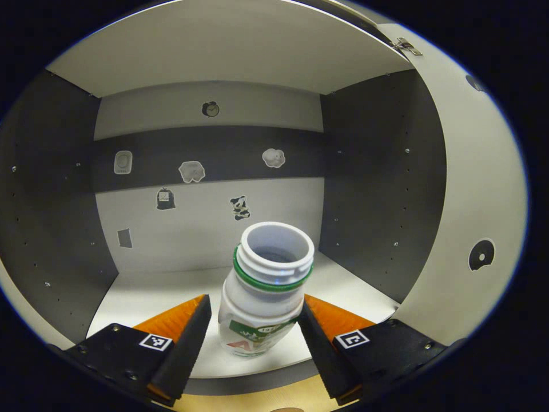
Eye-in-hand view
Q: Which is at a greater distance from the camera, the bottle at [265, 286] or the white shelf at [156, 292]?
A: the white shelf
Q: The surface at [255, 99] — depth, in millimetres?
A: 304 millimetres
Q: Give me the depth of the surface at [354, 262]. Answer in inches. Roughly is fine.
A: 13 inches
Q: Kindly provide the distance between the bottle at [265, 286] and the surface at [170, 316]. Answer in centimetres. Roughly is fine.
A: 8 centimetres
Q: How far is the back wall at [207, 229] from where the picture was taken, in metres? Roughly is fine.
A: 0.33 metres
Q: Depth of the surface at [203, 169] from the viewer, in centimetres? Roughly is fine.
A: 30 centimetres
